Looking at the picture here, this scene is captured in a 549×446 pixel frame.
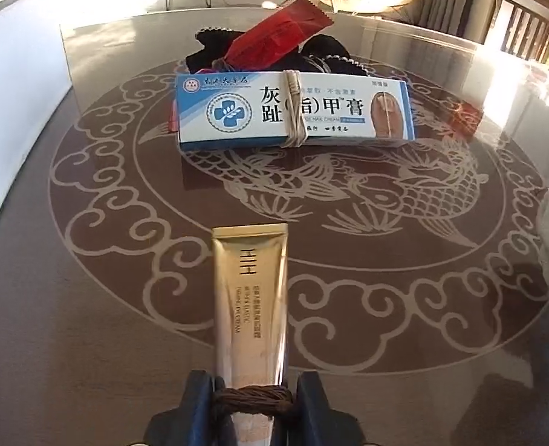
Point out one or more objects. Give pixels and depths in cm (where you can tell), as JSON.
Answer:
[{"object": "gold cream tube", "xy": [252, 305], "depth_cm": 12.0}, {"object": "blue-and-white ointment box", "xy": [293, 115], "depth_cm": 19.8}, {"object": "dark glass table", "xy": [429, 414]}, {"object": "red packet", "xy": [281, 36], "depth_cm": 20.1}]

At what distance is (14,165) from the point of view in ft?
0.622

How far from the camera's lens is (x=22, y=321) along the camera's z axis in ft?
0.419

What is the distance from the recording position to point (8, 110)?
7.06 inches

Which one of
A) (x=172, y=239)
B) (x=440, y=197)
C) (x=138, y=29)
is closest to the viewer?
(x=172, y=239)

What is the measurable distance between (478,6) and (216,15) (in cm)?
228.6

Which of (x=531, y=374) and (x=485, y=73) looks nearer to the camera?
(x=531, y=374)

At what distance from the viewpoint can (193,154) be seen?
0.210 metres

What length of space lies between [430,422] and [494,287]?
84 millimetres

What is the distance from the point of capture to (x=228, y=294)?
0.404 ft

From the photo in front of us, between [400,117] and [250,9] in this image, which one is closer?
[400,117]

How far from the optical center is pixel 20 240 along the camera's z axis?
0.158 m

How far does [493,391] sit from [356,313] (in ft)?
0.232

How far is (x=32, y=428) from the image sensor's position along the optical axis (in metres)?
0.099

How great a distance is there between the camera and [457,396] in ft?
0.404

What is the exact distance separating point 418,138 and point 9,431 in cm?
28.9

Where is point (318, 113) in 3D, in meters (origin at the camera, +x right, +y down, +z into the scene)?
(0.025, -0.062, 0.202)

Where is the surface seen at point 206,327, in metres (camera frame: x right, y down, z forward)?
(-0.026, 0.039, 0.136)
